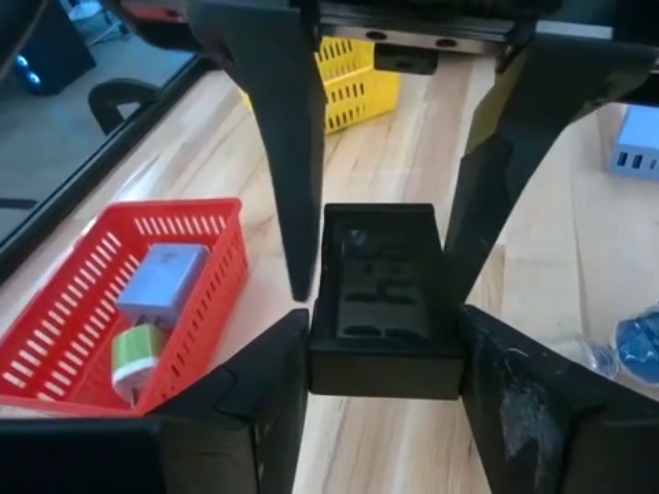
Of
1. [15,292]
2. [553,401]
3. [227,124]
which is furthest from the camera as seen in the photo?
[227,124]

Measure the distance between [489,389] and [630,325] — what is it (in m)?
0.169

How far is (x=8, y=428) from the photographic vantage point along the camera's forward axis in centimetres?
3.5

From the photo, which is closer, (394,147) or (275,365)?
(275,365)

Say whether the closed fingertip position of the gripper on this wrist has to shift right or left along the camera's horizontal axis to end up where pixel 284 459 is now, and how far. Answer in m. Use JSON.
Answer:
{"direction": "left", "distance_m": 0.022}

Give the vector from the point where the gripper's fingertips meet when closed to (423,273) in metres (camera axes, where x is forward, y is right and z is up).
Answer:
(0.006, 0.011, 0.013)

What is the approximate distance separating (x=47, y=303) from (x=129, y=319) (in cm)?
4.9

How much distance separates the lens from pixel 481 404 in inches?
3.43

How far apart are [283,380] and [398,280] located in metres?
0.048

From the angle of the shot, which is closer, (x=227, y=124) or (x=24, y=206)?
(x=227, y=124)

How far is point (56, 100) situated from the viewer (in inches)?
119.63

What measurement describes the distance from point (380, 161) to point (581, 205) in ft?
0.539

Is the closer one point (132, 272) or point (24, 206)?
point (132, 272)

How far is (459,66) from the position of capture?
0.479 metres

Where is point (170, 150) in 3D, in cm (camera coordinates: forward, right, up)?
(48.8, -17.2, 10.5)

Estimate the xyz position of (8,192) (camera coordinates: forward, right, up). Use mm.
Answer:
(2316, -1642, 278)

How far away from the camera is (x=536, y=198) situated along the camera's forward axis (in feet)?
1.047

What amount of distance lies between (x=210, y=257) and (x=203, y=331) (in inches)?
1.74

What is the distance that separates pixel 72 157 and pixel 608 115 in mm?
2660

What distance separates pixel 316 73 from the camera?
4.55 inches

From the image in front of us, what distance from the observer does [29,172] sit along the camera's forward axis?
2.425 m

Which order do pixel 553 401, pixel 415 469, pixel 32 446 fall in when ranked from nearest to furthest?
pixel 32 446 → pixel 553 401 → pixel 415 469

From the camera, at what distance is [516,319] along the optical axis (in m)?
0.256

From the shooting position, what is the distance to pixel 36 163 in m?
2.473

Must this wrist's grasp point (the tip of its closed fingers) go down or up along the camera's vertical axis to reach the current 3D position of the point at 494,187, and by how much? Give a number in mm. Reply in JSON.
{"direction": "up", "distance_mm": 35}

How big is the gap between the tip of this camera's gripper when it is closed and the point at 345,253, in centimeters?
2.4

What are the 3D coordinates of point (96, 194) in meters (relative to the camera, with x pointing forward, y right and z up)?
(0.459, -0.237, 0.054)
